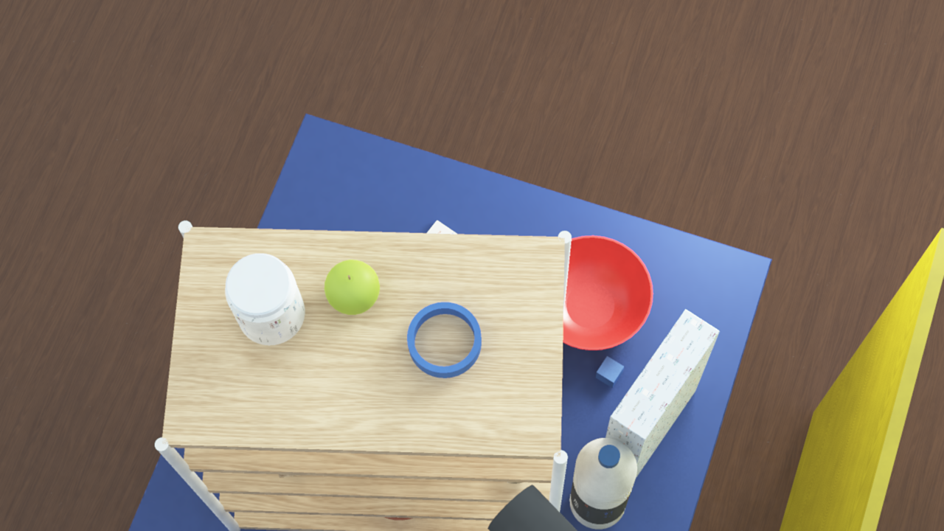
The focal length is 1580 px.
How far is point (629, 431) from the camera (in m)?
2.204
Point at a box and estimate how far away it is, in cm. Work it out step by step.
Location: (663, 388)
Edges: (625, 444), (707, 323)
Apparent size = sqrt((707 - 625)^2 + (444 - 323)^2) = 146 px
True size ≈ 20.7 cm
Depth = focal length * true size / apparent size = 1580 * 20.7 / 146 = 224.0 cm
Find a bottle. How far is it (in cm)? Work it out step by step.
Location: (602, 482)
Edges: (574, 474), (630, 492)
Apparent size = sqrt((630 - 574)^2 + (492 - 474)^2) = 59 px
True size ≈ 8.3 cm
Depth = focal length * true size / apparent size = 1580 * 8.3 / 59 = 222.3 cm
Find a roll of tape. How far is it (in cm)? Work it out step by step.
Location: (434, 312)
Edges: (444, 302), (444, 377)
Apparent size = 377 - 302 = 75 px
True size ≈ 9.7 cm
Depth = focal length * true size / apparent size = 1580 * 9.7 / 75 = 204.3 cm
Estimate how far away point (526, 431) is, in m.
1.951
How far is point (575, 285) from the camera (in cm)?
259.7
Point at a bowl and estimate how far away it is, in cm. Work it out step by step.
Location: (604, 293)
Edges: (603, 349), (614, 240)
Apparent size = sqrt((614 - 603)^2 + (349 - 240)^2) = 110 px
True size ≈ 17.7 cm
Depth = focal length * true size / apparent size = 1580 * 17.7 / 110 = 254.2 cm
